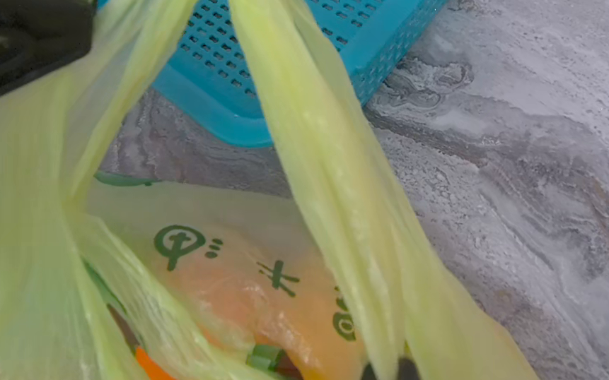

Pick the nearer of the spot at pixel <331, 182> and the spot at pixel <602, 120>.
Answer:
The spot at pixel <331, 182>
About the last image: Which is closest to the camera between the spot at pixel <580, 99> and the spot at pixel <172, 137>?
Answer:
The spot at pixel <580, 99>
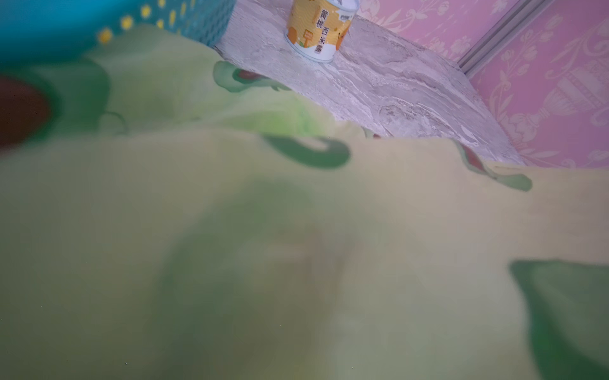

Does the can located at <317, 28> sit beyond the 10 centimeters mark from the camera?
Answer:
Yes
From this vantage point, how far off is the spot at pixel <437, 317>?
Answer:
~7.8 centimeters
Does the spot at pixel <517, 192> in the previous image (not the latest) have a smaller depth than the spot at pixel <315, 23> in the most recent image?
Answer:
No
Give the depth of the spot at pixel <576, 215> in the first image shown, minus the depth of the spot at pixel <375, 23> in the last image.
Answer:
-19.3 centimeters
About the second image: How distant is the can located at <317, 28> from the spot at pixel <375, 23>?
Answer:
~29.8 centimeters
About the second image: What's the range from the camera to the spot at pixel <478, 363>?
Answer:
~6.1 centimeters
